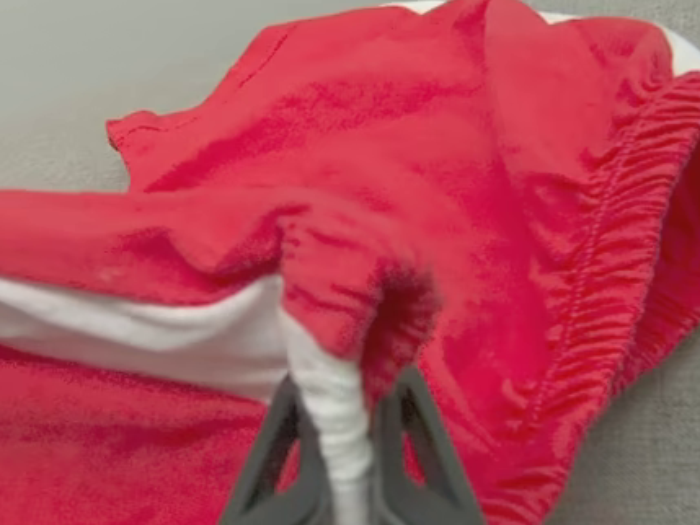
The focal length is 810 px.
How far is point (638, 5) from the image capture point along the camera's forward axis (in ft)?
1.029

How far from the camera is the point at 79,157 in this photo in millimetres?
442

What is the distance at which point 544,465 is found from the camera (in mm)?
137

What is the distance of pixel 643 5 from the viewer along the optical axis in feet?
1.021
